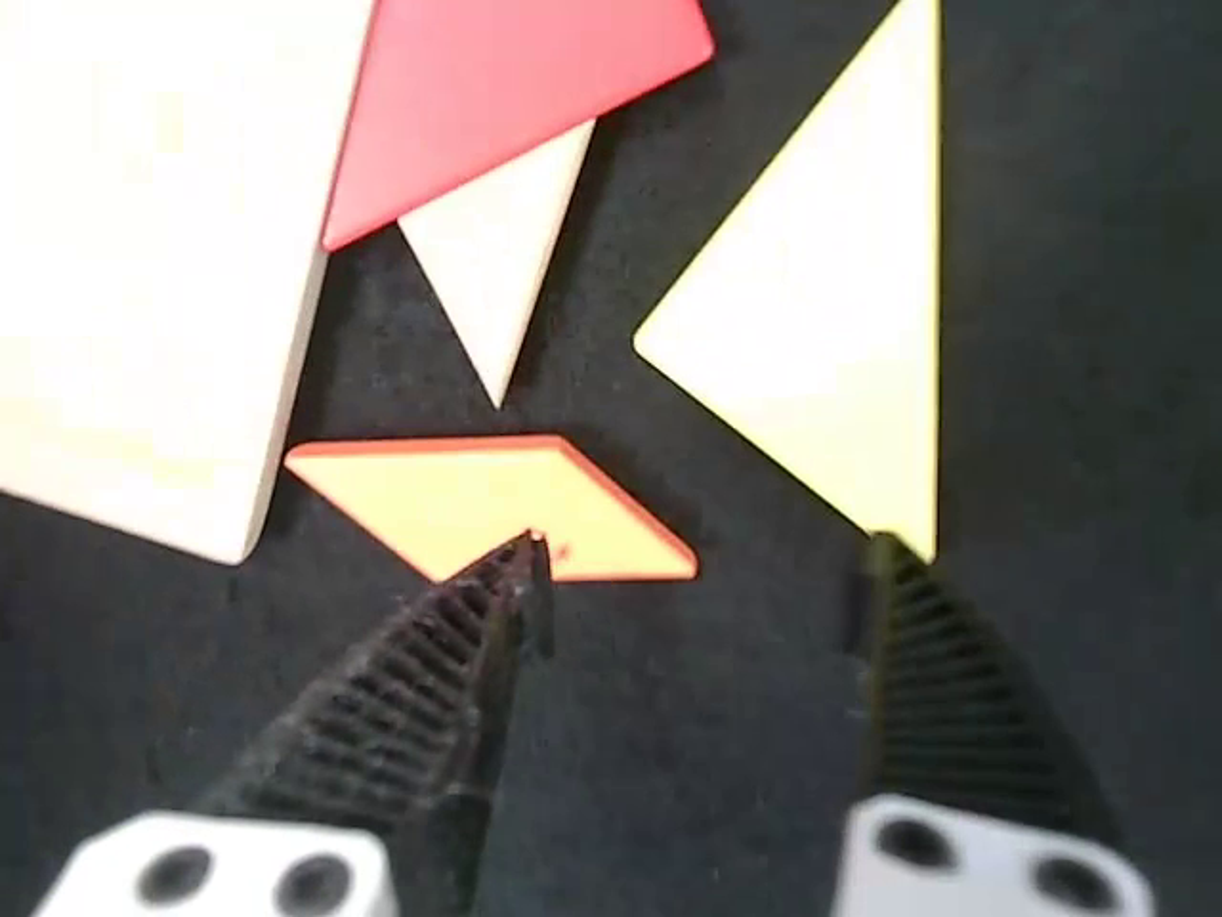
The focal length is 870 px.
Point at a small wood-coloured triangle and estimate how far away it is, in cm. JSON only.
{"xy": [493, 249], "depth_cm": 13.9}
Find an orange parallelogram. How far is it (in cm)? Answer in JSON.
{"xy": [487, 507], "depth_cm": 15.5}
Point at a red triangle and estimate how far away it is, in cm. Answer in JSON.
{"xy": [506, 86], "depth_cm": 13.1}
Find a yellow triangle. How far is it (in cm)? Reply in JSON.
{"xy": [831, 354], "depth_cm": 14.6}
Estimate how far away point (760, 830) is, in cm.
18.3
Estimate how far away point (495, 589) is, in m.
0.12
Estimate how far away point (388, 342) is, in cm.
14.8
